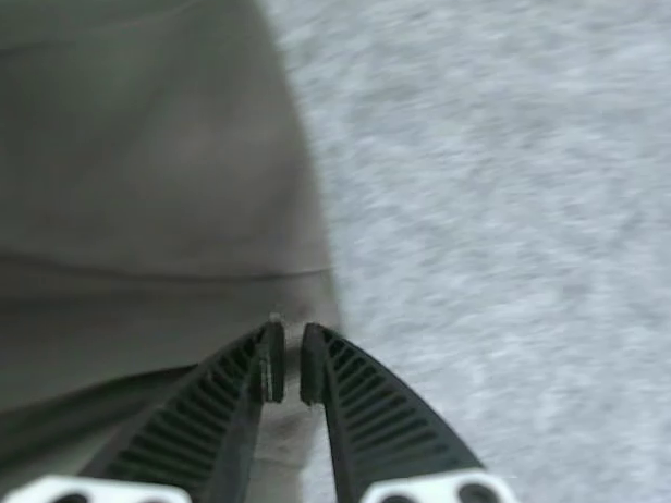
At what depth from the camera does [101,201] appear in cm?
13.4

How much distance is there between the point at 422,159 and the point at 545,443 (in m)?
0.10

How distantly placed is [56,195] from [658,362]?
188mm

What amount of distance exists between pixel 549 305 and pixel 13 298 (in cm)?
15.6

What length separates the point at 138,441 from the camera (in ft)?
0.28

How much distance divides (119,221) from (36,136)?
33 mm

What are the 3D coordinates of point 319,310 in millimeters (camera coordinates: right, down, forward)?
(-5, 17, 146)

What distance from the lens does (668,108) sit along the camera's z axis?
0.16m

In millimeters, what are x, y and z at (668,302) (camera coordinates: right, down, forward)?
(107, 16, 161)

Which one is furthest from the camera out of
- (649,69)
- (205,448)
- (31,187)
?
(649,69)

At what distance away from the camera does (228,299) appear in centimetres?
13.9

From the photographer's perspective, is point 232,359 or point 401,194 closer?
point 232,359

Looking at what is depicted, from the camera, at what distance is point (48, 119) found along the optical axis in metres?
0.14

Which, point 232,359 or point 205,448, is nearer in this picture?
point 205,448

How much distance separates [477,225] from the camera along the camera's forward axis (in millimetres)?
155

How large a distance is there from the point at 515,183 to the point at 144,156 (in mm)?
110

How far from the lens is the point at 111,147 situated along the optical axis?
5.28 inches

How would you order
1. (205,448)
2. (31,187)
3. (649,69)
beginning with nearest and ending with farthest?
(205,448) → (31,187) → (649,69)

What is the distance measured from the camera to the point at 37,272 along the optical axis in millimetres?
132

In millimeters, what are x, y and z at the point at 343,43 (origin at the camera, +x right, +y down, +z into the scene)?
(2, -63, 150)

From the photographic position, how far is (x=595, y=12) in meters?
0.16

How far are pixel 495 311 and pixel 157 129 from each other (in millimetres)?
114

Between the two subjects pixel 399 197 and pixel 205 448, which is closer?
pixel 205 448
